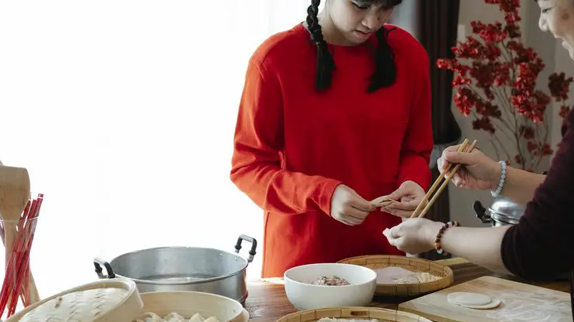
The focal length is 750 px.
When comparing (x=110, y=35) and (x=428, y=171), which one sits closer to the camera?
(x=428, y=171)

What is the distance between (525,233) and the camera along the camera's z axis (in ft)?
4.34

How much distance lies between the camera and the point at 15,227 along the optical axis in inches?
63.9

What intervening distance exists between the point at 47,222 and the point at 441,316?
206 cm

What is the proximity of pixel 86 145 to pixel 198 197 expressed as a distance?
56cm

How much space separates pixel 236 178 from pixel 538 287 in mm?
890

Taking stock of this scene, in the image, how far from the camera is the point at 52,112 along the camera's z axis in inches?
124

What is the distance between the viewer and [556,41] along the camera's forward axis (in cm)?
435

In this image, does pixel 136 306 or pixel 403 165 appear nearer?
pixel 136 306

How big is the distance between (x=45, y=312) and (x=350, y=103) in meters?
1.10

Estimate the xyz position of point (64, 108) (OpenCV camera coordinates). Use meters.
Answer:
(-0.93, -0.22, 3.18)

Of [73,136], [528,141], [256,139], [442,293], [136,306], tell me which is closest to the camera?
[136,306]

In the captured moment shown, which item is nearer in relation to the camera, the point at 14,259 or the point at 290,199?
the point at 14,259

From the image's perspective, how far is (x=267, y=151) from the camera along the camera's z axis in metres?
2.19

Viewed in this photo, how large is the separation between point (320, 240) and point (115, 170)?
1380mm

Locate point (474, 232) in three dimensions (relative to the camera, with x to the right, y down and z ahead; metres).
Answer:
(0.38, 0.14, 1.49)

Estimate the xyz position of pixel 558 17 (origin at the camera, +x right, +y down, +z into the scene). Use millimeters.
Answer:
(504, -267, 1368)

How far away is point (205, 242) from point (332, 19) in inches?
63.1

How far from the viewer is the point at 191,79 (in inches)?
134

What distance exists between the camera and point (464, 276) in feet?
6.65

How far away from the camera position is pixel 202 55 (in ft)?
11.2

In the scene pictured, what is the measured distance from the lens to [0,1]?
3.01 meters

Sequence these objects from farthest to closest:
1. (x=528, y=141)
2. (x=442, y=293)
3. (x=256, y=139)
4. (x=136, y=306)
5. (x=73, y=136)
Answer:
1. (x=528, y=141)
2. (x=73, y=136)
3. (x=256, y=139)
4. (x=442, y=293)
5. (x=136, y=306)
